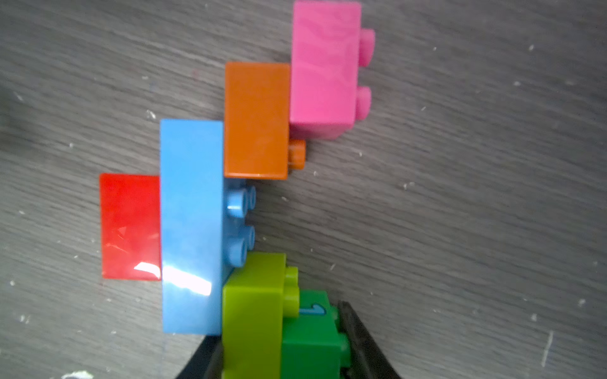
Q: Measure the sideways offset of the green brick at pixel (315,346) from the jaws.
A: right: 0.2 inches
